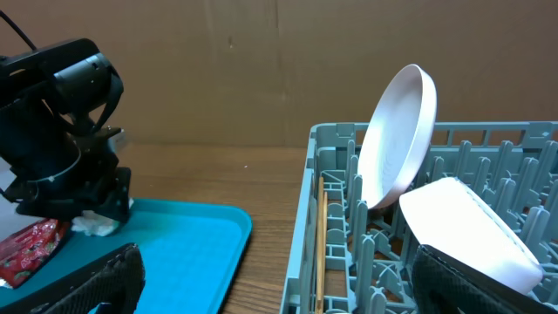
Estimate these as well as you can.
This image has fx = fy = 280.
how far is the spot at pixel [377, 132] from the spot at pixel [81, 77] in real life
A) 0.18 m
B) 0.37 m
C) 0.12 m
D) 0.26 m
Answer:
B) 0.37 m
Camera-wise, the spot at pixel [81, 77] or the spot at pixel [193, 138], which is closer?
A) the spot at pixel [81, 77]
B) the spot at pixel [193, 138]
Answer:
A) the spot at pixel [81, 77]
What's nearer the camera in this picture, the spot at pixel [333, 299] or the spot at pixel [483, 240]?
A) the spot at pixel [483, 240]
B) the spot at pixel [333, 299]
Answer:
A) the spot at pixel [483, 240]
